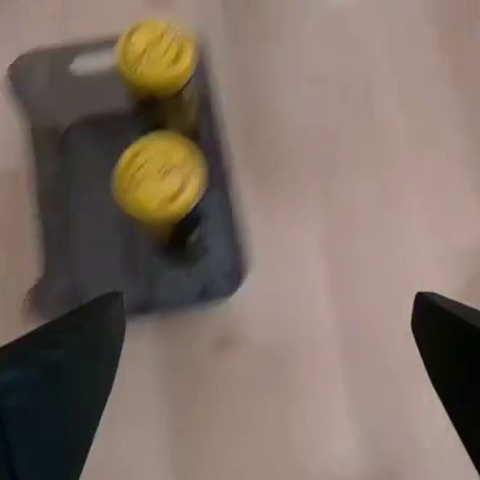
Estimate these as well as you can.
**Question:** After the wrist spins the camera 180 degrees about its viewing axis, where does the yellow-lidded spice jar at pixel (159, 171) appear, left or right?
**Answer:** right

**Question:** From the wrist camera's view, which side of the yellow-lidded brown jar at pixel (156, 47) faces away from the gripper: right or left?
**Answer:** left

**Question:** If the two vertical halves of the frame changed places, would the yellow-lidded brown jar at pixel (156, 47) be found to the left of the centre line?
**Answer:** no

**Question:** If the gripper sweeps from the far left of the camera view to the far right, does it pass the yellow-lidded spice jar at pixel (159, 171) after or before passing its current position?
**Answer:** before

